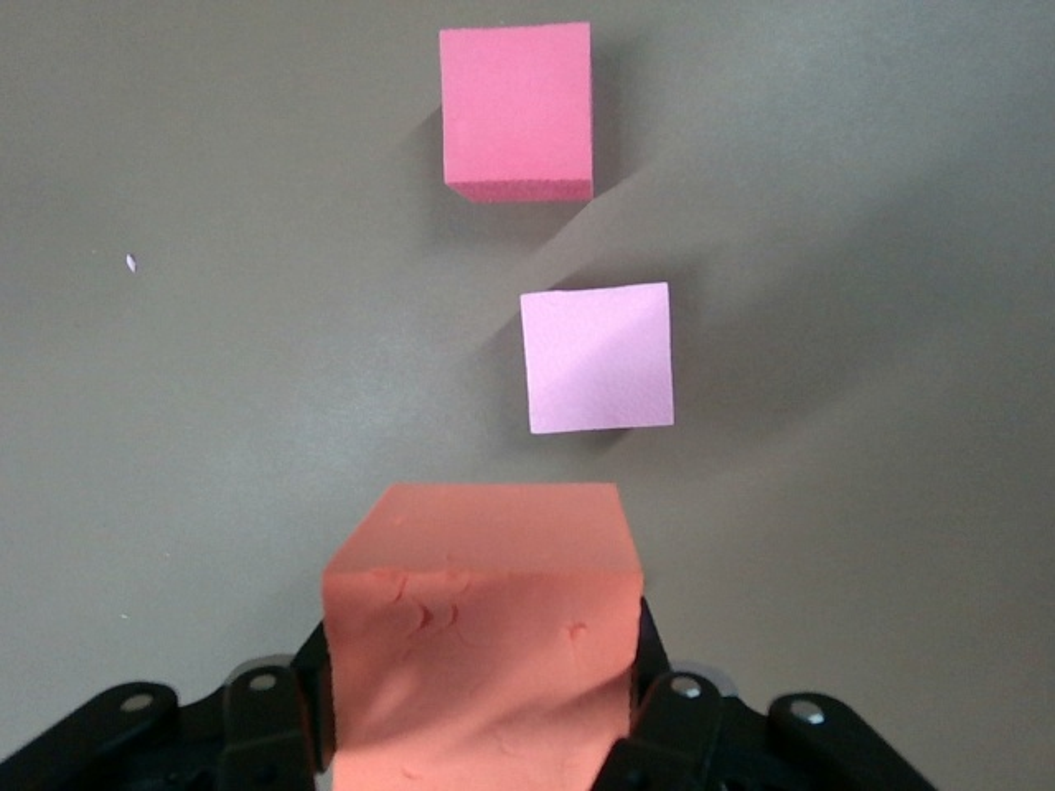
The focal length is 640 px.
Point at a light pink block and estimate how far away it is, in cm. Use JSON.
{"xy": [597, 356], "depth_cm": 26.5}
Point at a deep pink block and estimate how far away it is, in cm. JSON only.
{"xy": [516, 111], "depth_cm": 25.3}
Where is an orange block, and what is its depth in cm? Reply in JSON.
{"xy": [478, 627], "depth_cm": 12.1}
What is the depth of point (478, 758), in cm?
12.5
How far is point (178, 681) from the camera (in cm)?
38.0
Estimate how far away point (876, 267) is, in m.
0.307
